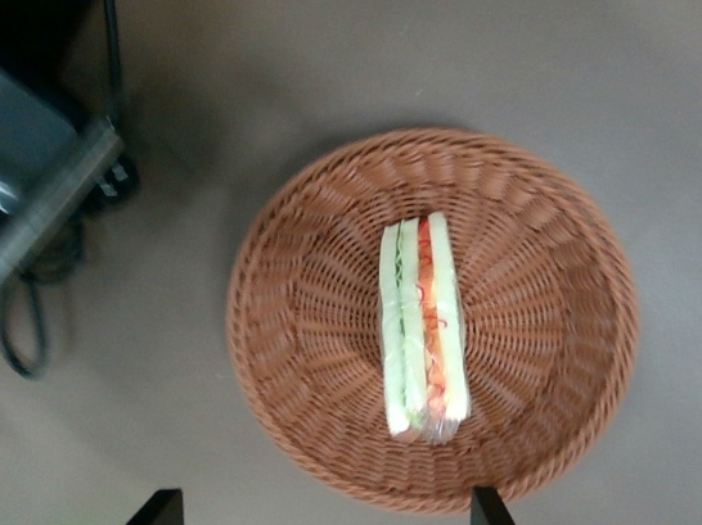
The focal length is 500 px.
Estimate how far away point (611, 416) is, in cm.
37.0
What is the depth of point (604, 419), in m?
0.371
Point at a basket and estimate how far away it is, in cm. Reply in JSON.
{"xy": [549, 247], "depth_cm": 37.8}
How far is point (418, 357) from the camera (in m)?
0.321
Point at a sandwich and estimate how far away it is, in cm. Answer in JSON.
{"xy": [423, 330], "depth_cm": 32.8}
